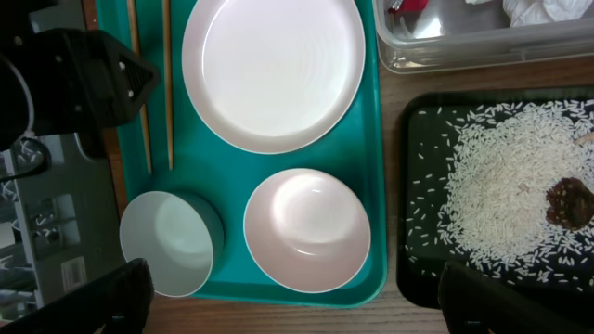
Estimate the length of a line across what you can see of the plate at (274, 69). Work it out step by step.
Actual span ≈ 18.2 cm
Opposite edges: (183, 77), (361, 77)
Span in pixels = 361 − 183 = 178 px
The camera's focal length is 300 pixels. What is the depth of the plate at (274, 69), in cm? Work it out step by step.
Depth = focal length × actual span / span in pixels = 300 × 18.2 / 178 = 30.7 cm
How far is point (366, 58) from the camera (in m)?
0.28
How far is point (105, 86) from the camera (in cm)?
21.3
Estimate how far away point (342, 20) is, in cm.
27.8
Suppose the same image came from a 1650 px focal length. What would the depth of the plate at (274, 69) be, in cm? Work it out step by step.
Depth = focal length × actual span / span in pixels = 1650 × 18.2 / 178 = 168.7 cm
